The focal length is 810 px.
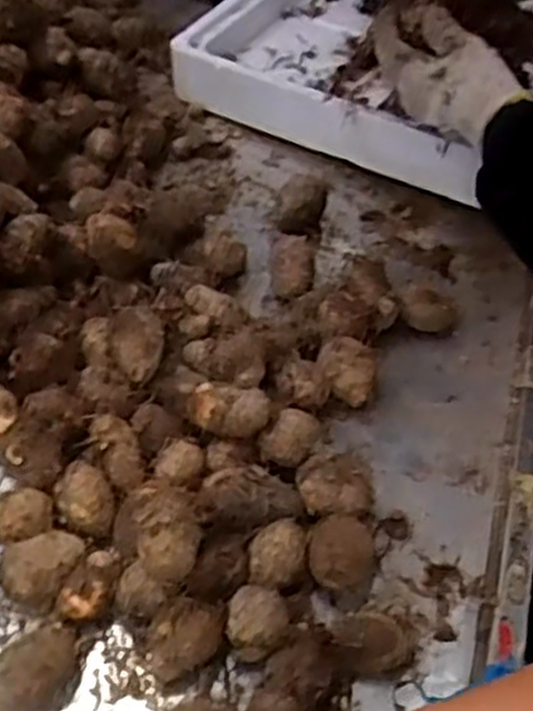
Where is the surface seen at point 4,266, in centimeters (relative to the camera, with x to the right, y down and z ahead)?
(-19.0, -6.4, 58.6)

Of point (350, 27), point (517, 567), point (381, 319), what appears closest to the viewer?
point (517, 567)

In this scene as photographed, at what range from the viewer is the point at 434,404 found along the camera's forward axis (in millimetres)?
642

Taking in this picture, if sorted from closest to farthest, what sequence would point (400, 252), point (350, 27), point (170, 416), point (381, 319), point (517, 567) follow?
1. point (517, 567)
2. point (170, 416)
3. point (381, 319)
4. point (400, 252)
5. point (350, 27)

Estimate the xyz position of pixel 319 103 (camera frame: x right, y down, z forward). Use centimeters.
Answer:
(4.9, -23.3, 77.4)

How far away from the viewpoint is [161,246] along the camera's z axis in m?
0.672

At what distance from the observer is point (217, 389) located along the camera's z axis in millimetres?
561

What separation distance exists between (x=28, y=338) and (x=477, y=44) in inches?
15.59

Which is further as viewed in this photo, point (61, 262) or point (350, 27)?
point (350, 27)

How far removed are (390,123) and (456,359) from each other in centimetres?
22.4

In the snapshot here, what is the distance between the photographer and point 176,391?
59.6cm

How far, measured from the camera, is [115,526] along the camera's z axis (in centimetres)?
52.7

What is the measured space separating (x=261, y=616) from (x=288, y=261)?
310mm

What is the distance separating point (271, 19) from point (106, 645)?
69.2 cm

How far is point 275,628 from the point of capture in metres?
0.483

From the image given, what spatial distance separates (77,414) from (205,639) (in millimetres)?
192

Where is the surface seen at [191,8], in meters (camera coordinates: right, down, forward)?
(-0.087, -0.396, 0.958)

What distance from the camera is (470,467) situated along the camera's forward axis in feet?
1.968

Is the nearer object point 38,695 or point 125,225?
point 38,695

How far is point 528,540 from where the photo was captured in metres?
0.539

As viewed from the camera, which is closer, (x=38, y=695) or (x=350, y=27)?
(x=38, y=695)

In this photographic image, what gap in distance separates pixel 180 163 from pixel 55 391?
0.315 meters

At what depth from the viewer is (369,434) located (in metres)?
0.619
